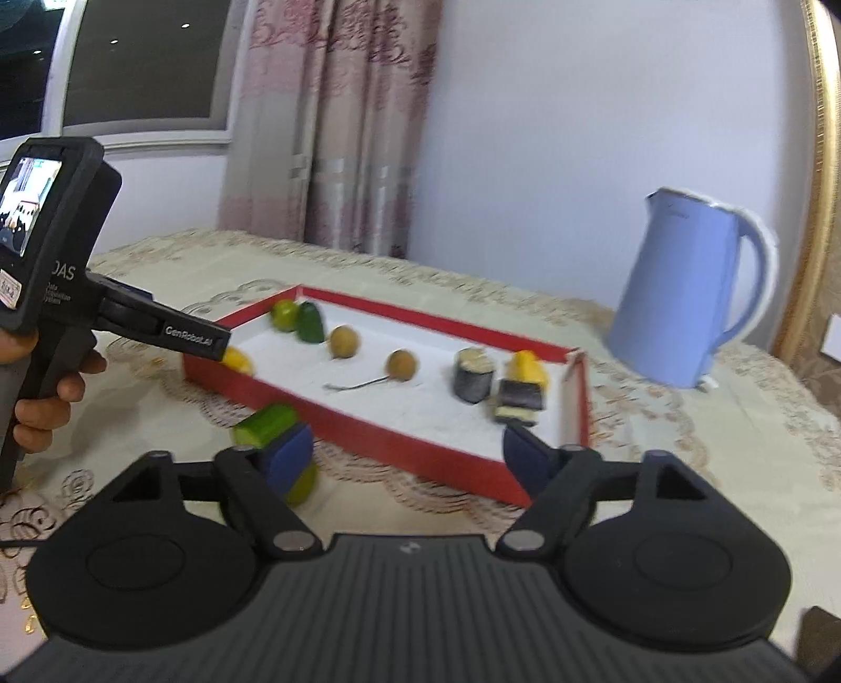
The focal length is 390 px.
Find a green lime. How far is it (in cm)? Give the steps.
Pixel: (284, 311)
Edges: (282, 331), (286, 299)
Size in the image = √((286 − 282)² + (331 − 299)²) = 32 px
True size ≈ 3.3 cm
Distance = focal length × true size / size in the image = 390 × 3.3 / 32 = 40.2 cm
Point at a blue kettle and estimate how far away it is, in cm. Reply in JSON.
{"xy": [670, 323], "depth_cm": 39.3}
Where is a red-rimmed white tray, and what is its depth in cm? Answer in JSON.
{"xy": [439, 427], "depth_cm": 29.1}
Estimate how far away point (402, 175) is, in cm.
132.7
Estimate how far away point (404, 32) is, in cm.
98.8
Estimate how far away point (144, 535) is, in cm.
4.9
